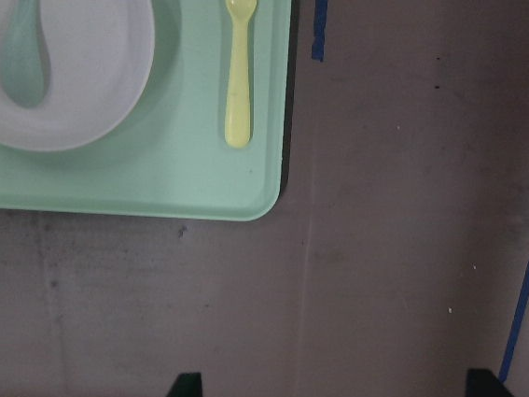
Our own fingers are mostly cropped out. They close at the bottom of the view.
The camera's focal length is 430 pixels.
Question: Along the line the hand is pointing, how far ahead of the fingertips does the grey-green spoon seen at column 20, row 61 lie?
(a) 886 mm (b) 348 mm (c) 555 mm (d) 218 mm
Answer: (d)

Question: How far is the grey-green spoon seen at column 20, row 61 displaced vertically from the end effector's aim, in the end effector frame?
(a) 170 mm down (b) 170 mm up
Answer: (b)

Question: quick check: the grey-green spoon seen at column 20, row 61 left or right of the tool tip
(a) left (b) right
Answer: (a)

